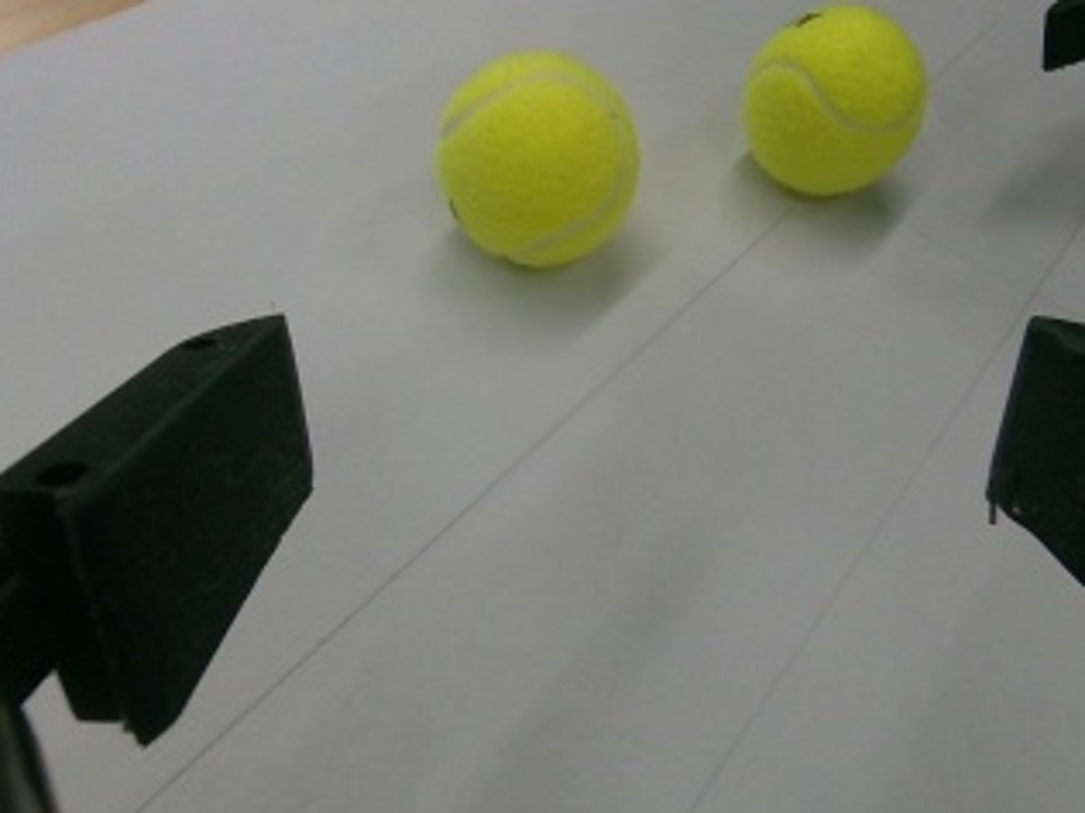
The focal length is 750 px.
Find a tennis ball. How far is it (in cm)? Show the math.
Position in the image: (537, 145)
Edges: (537, 53), (537, 265)
Apparent span = 265 - 53 = 212 px
Real span ≈ 6.4 cm
Depth = focal length · real span / apparent span = 750 · 6.4 / 212 = 22.6 cm
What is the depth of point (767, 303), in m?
0.265
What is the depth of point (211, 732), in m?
0.169
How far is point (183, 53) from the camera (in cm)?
32.5
